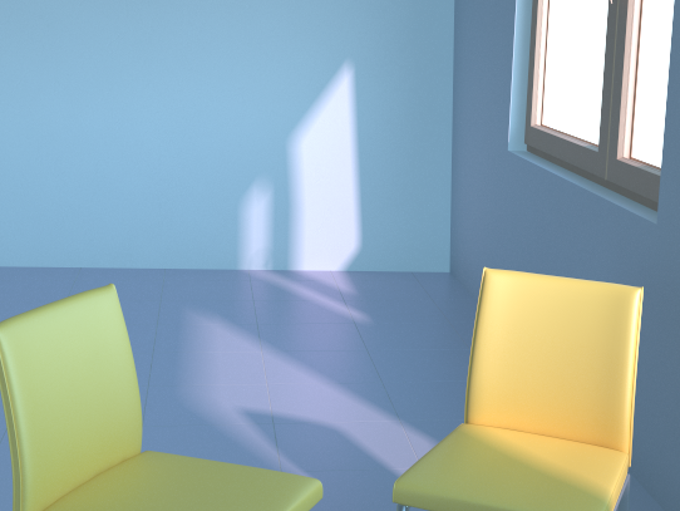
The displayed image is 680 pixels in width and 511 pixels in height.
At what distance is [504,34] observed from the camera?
4.37 meters

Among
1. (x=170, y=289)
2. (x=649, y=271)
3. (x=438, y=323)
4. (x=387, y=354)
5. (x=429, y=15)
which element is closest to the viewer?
(x=649, y=271)

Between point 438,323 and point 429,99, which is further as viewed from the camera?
point 429,99

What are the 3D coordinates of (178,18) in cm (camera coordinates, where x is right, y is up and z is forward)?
(-74, 110, 511)

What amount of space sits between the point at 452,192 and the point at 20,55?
2.09 meters

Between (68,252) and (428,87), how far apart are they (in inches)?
73.4

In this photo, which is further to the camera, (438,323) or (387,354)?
(438,323)

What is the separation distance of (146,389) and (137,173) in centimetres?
174

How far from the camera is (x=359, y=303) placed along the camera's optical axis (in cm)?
478

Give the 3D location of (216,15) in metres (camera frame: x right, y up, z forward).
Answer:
(-0.57, 1.11, 5.13)

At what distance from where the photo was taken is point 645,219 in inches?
117

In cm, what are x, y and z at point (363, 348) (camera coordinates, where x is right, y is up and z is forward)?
(9, -34, 416)

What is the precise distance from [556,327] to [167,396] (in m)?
1.64

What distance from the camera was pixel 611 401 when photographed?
2291 mm

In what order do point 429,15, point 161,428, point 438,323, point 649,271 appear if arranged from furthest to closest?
point 429,15
point 438,323
point 161,428
point 649,271

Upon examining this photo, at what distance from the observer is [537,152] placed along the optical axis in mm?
4196

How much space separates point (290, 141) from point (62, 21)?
1.17 metres

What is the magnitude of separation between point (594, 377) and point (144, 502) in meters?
0.94

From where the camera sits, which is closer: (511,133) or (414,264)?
(511,133)

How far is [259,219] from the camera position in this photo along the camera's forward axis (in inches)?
207

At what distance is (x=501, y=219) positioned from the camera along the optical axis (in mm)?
4439

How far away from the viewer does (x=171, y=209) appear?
522 centimetres

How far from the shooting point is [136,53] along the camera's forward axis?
5.10m
